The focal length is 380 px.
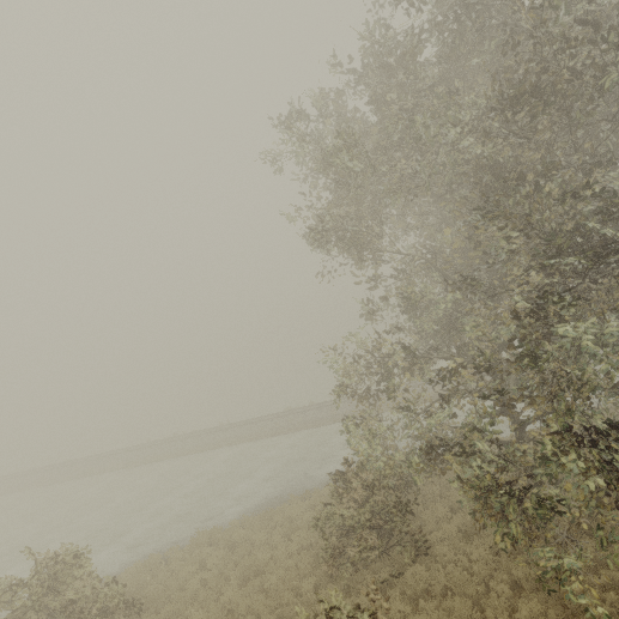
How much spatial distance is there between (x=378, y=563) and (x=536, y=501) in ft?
18.3

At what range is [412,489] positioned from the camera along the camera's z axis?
14588 millimetres

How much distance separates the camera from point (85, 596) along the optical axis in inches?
424

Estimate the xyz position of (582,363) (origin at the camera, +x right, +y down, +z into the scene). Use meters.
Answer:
(6.05, 1.20, 8.13)

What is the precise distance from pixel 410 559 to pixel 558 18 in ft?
40.0

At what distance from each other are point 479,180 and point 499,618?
942 centimetres

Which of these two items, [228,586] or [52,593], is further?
[228,586]

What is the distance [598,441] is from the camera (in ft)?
20.9

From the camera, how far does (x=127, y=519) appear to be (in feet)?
71.7

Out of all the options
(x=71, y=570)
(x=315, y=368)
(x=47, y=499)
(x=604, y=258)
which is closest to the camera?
(x=604, y=258)

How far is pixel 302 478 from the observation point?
66.5 feet

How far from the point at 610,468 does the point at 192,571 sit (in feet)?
42.7

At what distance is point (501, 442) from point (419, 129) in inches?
384

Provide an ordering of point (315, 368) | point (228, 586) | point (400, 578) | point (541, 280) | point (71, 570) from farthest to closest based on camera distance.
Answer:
point (315, 368) > point (228, 586) > point (71, 570) > point (400, 578) > point (541, 280)

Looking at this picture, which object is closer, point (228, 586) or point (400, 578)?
point (400, 578)

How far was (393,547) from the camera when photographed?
1150cm

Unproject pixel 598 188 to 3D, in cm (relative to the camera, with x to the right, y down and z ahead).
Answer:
(609, -253, 784)

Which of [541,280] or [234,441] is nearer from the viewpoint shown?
[541,280]

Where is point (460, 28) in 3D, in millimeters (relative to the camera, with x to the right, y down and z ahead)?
(3219, -5940, 8146)

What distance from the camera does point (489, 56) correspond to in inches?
332

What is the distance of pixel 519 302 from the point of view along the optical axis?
304 inches

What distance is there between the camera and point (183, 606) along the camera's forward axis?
11.5 m
